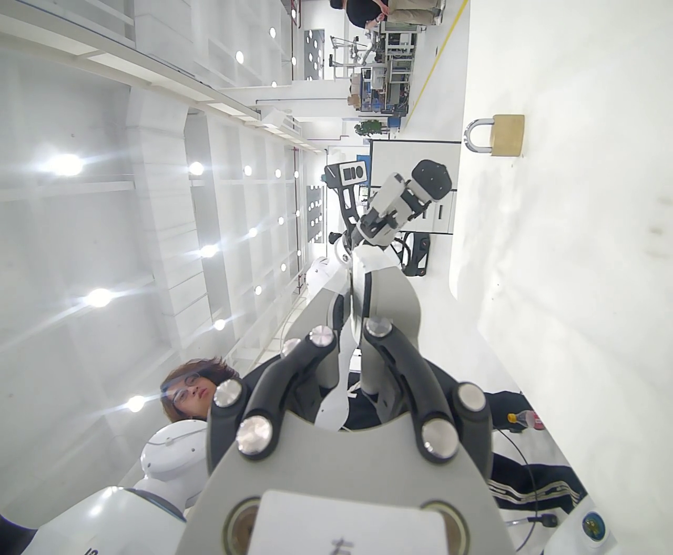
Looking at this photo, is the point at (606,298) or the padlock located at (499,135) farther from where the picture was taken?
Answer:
the padlock located at (499,135)
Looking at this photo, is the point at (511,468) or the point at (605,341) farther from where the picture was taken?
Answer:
the point at (511,468)
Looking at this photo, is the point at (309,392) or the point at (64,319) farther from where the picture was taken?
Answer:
the point at (64,319)
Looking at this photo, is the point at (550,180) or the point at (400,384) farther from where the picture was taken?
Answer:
the point at (550,180)
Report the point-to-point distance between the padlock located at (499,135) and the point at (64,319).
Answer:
403.0 cm
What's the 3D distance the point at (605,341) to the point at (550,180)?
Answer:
14.8 cm
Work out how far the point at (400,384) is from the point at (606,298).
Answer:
18.6 cm
